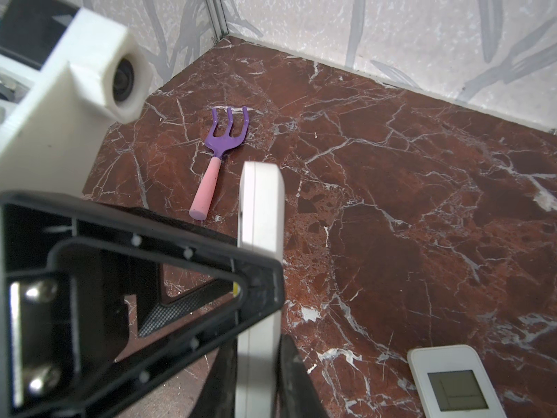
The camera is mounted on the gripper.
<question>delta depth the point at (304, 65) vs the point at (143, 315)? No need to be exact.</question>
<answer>15 inches</answer>
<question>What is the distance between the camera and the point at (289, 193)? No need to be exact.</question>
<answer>14 inches</answer>
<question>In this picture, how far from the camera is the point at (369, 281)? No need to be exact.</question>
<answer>11 inches</answer>
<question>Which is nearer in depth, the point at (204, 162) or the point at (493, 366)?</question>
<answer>the point at (493, 366)</answer>
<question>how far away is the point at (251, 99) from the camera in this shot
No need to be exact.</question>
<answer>18 inches</answer>
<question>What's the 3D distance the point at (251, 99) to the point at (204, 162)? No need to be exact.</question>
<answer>6 inches</answer>
